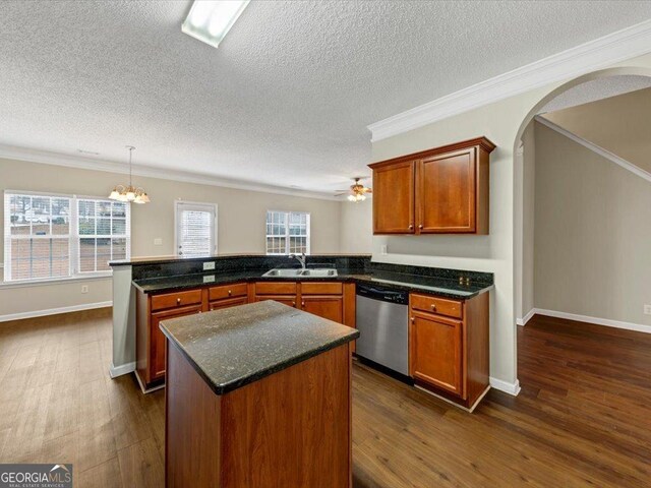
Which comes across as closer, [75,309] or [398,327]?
[398,327]

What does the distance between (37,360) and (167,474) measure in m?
2.82

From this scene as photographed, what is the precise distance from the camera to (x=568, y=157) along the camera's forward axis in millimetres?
4297

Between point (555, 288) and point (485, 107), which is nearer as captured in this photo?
point (485, 107)

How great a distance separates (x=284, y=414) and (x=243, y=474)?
22 cm

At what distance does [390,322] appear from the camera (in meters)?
2.59

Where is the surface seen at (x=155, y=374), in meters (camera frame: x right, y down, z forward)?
(-1.49, 1.15, 2.39)

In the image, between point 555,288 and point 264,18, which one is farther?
point 555,288

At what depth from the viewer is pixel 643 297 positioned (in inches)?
147

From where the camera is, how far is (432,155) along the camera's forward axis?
2551 millimetres

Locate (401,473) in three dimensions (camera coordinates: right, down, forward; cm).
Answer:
(44, 132, 157)

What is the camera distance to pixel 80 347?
132 inches

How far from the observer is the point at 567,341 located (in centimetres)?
344

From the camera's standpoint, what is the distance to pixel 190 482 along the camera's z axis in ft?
3.63

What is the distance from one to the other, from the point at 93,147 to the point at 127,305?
121 inches

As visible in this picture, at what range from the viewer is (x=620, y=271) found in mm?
3887

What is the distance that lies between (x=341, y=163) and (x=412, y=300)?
3.44m

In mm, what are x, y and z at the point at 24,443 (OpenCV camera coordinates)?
(-1962, 1305, 1780)

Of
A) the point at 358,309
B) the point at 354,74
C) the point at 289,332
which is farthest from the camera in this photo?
the point at 358,309

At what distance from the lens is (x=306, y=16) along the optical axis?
5.51 feet

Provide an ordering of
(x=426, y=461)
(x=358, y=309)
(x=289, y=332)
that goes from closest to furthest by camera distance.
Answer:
(x=289, y=332) → (x=426, y=461) → (x=358, y=309)

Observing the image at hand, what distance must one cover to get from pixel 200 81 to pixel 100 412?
9.34 ft

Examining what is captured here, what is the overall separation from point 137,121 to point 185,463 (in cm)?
358
